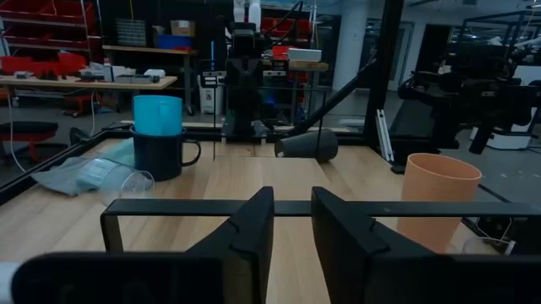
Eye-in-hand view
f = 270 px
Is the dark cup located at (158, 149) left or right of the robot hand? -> For the dark cup located at (158, 149), it's left.
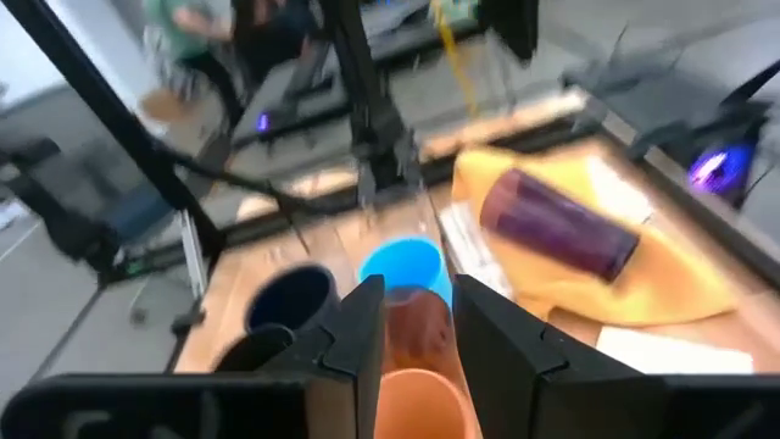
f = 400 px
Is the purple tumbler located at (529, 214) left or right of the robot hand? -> For the purple tumbler located at (529, 214), it's right.
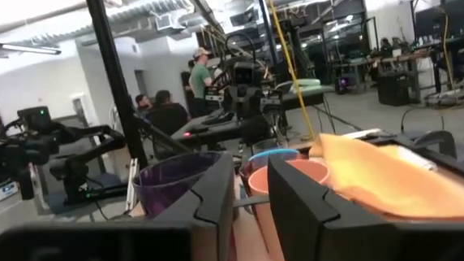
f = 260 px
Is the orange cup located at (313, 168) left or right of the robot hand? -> For the orange cup located at (313, 168), it's right.
